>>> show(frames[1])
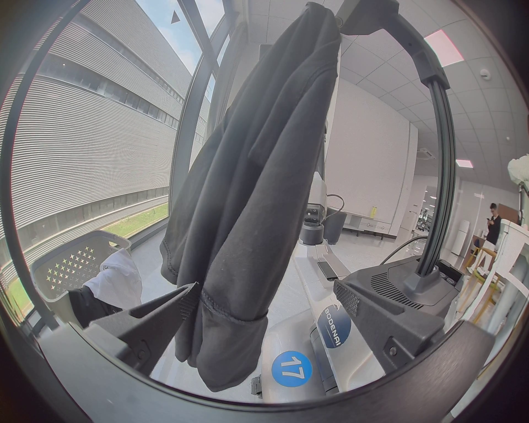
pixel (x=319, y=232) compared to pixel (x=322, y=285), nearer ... pixel (x=322, y=285)
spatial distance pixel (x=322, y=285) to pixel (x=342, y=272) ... 8.4 centimeters
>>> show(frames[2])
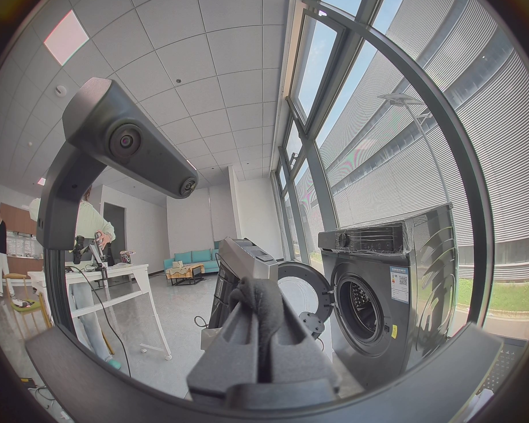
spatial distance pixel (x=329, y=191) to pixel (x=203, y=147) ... 298.5 centimeters
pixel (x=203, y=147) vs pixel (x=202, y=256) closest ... pixel (x=203, y=147)
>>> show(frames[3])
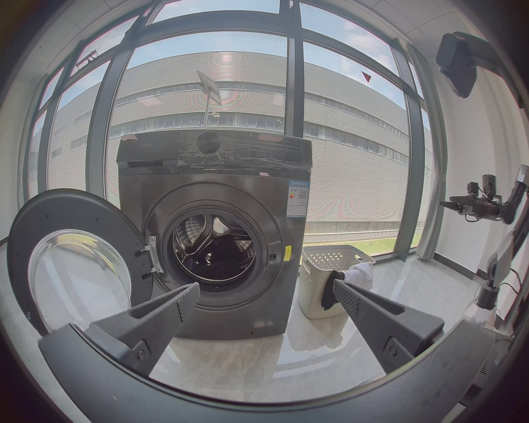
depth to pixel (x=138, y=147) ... 31.6 centimeters
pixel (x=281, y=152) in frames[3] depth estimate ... 38.7 centimeters
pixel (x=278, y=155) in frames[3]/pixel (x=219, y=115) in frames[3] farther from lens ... pixel (x=219, y=115) in frames[3]
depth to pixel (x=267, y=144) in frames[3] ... 38.1 centimeters
